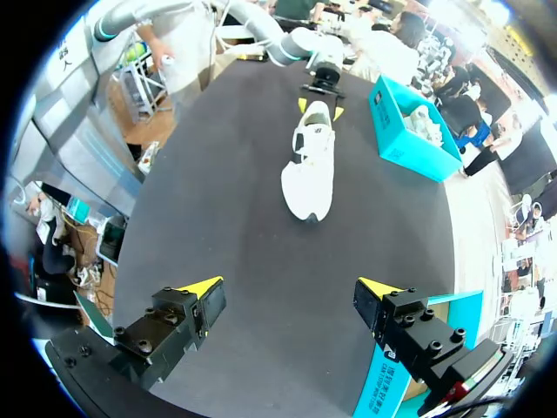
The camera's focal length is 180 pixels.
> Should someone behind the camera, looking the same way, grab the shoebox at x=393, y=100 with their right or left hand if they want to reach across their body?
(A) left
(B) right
A
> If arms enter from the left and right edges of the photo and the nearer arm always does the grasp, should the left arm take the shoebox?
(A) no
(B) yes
A
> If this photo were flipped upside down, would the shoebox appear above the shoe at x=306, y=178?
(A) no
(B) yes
A
